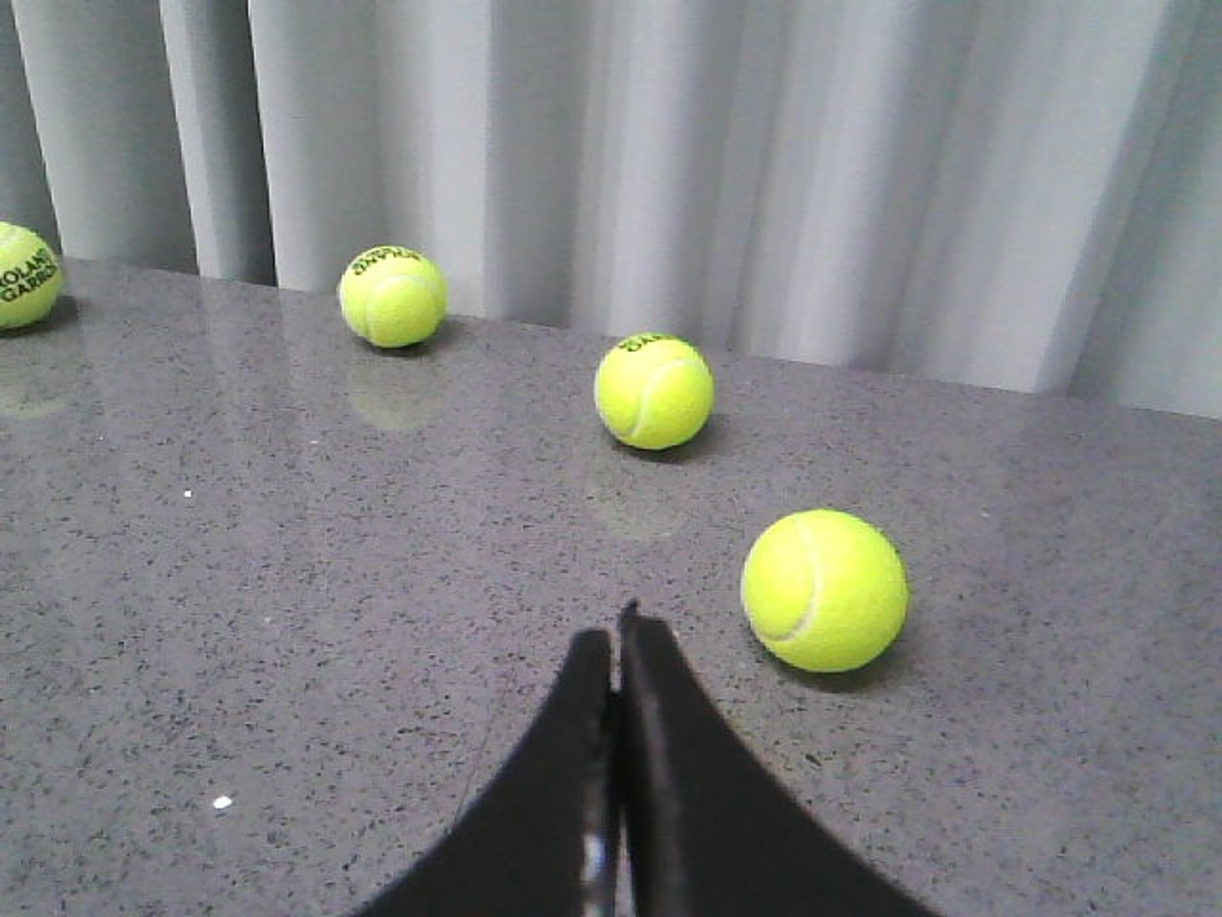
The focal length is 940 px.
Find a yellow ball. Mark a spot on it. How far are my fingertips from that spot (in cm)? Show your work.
Where the fingertips would meet: at (629, 694), depth ≈ 11.7 cm
Yellow ball: at (825, 587), depth ≈ 36.8 cm
Forward = object depth − fingertip depth = 36.8 − 11.7 = 25.1 cm
Right of the fingertips ≈ 8.3 cm
Down from the fingertips ≈ 2.7 cm
Straight-line distance = √(forward² + right² + down²) = √(25.1² + 8.3² + 2.7²) = 26.6 cm
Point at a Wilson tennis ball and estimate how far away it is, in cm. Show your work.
Position in the image: (392, 291)
Opposite edges: (338, 296), (445, 296)
Size in pixels = 445 − 338 = 107 px
True size ≈ 6.8 cm
Depth = focal length × true size ÷ size in pixels = 940 × 6.8 ÷ 107 = 59.7 cm
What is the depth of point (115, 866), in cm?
30.4
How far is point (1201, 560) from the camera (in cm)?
49.3
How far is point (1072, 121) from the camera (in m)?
0.575
